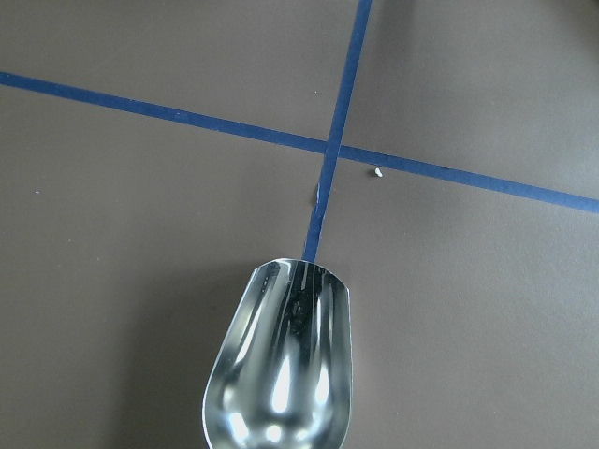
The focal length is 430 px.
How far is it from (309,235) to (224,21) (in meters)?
0.182

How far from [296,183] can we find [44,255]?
200 mm

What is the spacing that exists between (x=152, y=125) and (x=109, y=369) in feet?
0.618

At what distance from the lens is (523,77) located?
1.125ft

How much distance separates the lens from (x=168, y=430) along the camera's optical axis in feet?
1.054

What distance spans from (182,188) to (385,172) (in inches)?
6.20

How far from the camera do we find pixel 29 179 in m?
0.333

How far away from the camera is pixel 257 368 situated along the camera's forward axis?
0.301 meters

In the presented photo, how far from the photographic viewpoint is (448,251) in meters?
0.333

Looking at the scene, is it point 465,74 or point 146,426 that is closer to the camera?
point 146,426

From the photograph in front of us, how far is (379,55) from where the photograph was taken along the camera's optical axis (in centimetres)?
34.3

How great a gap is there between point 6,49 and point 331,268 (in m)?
0.309

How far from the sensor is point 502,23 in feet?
1.133

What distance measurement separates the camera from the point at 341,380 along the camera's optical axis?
11.95 inches

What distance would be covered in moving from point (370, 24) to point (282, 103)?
95 millimetres

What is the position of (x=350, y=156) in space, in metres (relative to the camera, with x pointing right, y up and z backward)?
(0.039, 0.052, -0.337)

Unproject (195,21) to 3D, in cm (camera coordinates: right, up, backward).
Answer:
(-8.4, 15.9, -34.2)

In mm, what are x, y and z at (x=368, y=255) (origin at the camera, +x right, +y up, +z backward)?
(52, -25, -332)

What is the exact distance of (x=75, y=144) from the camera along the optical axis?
335mm
